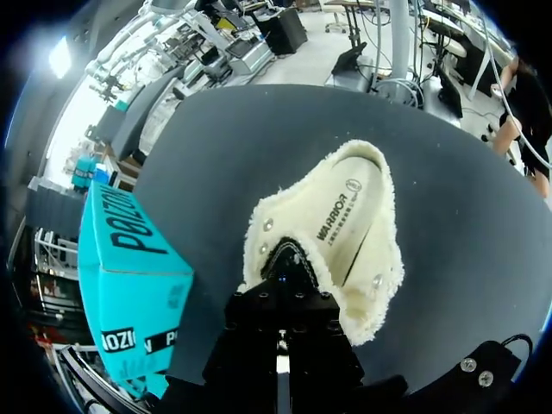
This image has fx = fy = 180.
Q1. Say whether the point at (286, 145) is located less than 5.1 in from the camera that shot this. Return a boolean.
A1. false

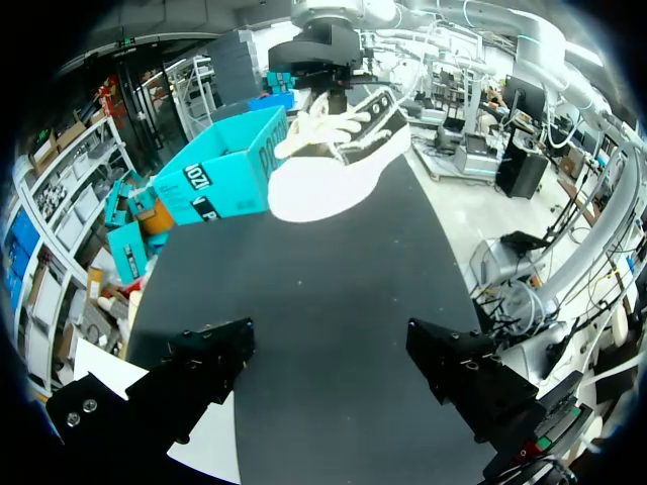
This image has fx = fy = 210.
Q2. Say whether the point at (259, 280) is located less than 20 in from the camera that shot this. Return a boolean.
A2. true

